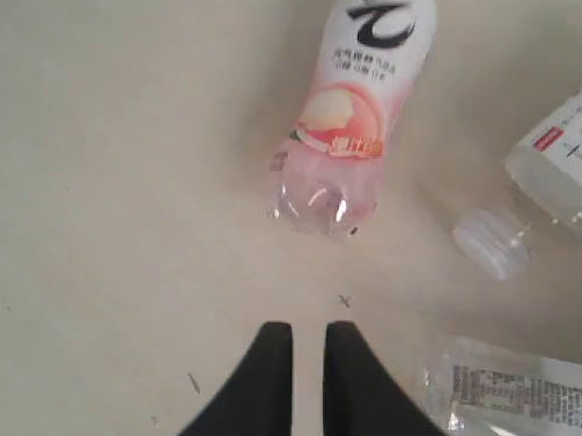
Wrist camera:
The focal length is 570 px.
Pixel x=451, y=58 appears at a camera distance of 384mm.
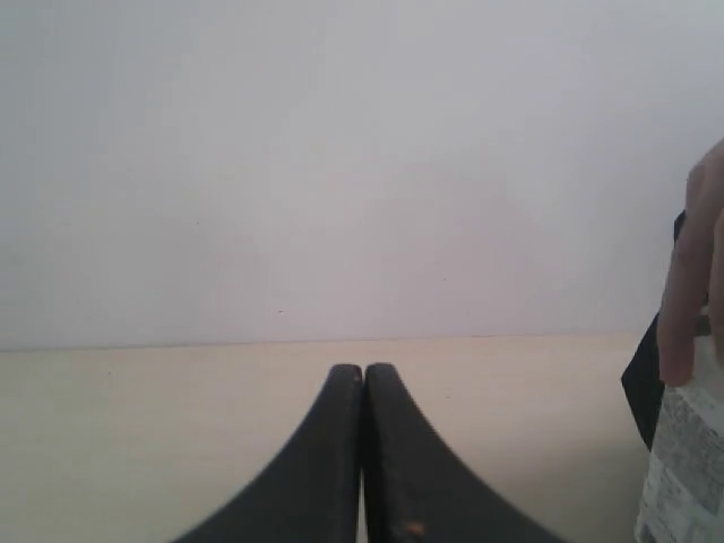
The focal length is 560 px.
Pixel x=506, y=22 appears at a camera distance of 590mm.
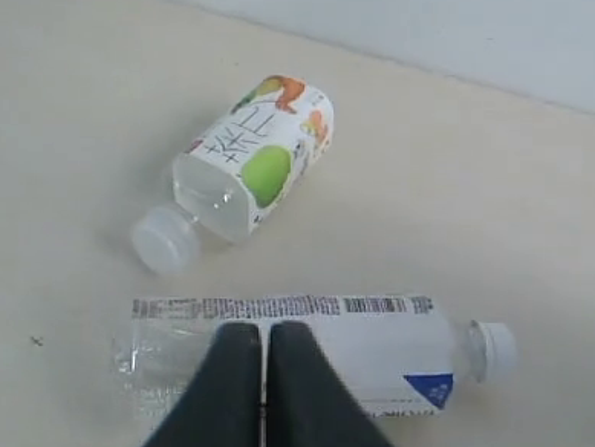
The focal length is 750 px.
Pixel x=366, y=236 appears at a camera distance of 516mm.
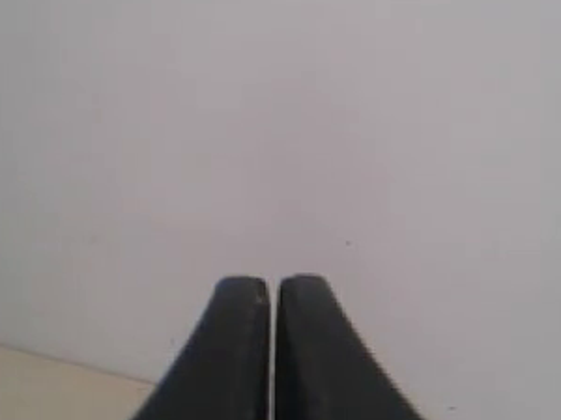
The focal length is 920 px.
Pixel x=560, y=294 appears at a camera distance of 693mm.
